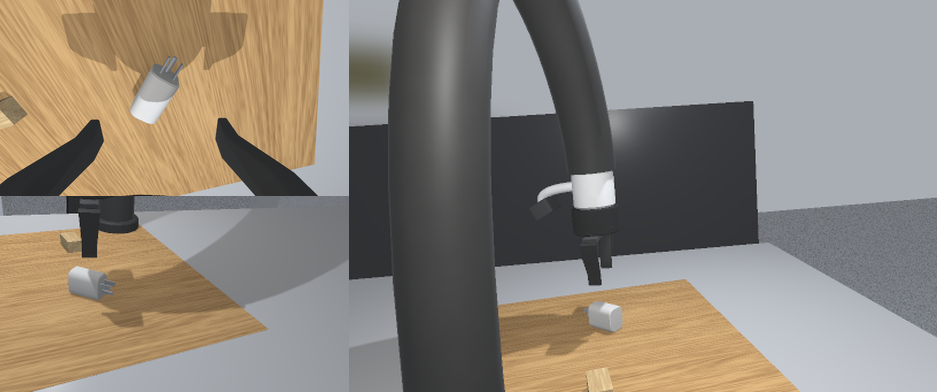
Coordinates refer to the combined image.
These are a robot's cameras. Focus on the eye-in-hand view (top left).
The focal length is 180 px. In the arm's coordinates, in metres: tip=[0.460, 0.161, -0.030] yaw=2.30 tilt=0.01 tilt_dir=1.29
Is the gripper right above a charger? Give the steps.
Charger: at (155, 92)
Going straight down, the gripper lands at: (161, 99)
Offset right in the image ≈ -0.005 m
Offset up in the image ≈ 0.007 m
Image right, in the arm's axes = (cos(yaw), sin(yaw)) = (cos(2.30), sin(2.30)) = (-0.666, 0.746)
Image up, in the arm's axes = (-sin(yaw), cos(yaw)) = (-0.746, -0.666)
Move = offset right × image right + offset up × image up = -0.005 × (-0.666, 0.746) + 0.007 × (-0.746, -0.666) = (-0.002, -0.008) m
New position = tip + move = (0.460, 0.161) + (-0.002, -0.008) = (0.458, 0.153) m
Distance to move = √((-0.002)² + (-0.008)²) = 0.008 m
Lined up (within 0.02 m)? 0.008 < 0.02, so yes
